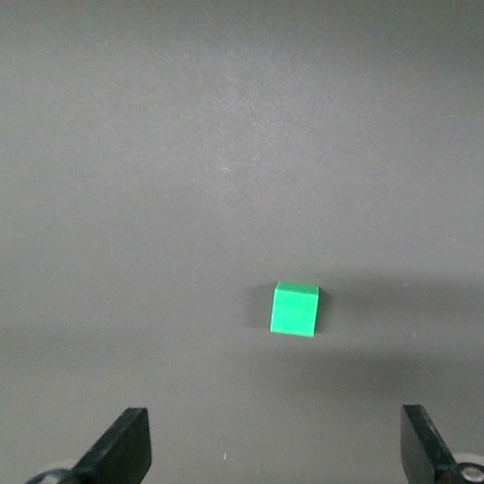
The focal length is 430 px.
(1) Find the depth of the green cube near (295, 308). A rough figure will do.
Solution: ~344 mm
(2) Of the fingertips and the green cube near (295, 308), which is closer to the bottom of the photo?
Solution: the fingertips
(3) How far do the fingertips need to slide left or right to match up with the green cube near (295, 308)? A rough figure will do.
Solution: 3 mm right
